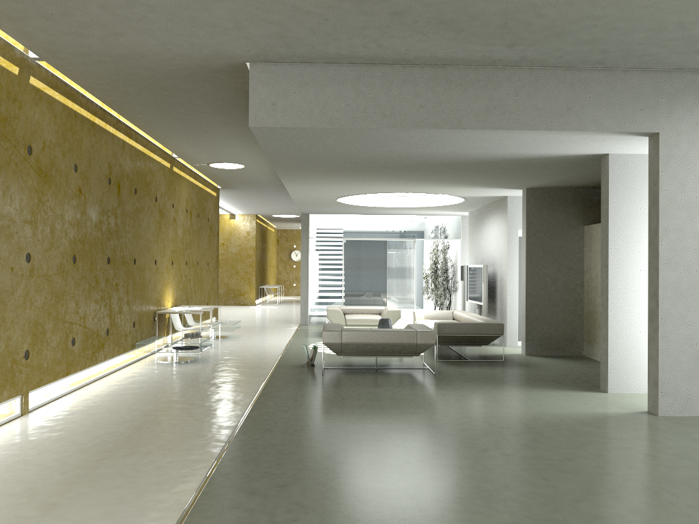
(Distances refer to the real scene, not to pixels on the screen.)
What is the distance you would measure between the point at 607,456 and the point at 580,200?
20.1ft

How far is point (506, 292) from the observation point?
10.8m

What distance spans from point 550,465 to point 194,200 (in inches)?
378

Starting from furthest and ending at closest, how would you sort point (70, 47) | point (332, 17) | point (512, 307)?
point (512, 307) → point (70, 47) → point (332, 17)

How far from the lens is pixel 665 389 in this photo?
18.8 ft

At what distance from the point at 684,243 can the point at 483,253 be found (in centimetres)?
678

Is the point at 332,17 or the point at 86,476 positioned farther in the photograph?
the point at 332,17

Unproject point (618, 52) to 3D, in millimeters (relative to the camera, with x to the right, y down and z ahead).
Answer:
(2362, -1846, 5323)

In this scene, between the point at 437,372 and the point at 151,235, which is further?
the point at 151,235

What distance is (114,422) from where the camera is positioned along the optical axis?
5334 millimetres

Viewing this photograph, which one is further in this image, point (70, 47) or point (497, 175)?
point (497, 175)

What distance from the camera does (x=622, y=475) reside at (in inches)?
160

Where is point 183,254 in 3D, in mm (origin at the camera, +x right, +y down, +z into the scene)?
(-3124, -135, 11424)

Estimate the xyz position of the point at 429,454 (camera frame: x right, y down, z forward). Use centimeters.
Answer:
(59, 143, 449)

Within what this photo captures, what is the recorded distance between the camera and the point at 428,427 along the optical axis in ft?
17.3

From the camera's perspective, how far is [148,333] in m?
9.28

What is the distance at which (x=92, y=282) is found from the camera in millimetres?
7112

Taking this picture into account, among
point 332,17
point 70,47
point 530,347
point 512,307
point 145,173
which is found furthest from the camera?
point 512,307

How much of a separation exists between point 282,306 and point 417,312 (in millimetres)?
10620

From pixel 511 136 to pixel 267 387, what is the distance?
3.82 metres

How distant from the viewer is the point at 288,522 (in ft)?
10.7

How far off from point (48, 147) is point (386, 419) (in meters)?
4.23

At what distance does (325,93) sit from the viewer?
5696 mm
